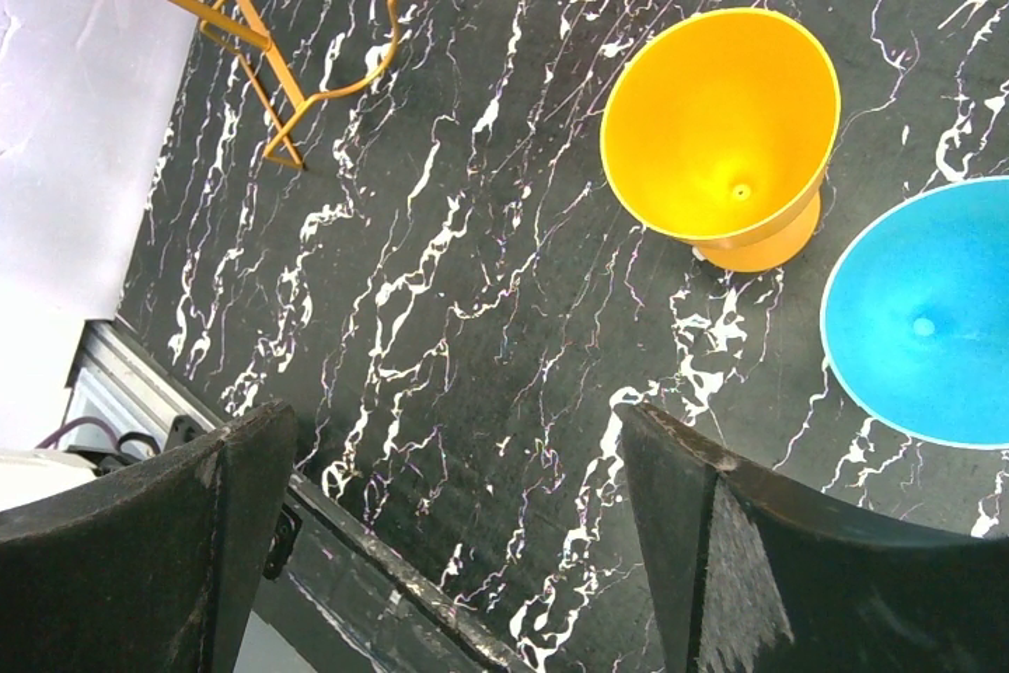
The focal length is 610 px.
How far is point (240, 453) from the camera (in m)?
0.115
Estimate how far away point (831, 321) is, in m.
0.208
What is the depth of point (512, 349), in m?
0.445
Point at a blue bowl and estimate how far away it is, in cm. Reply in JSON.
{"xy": [950, 304], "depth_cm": 26.8}
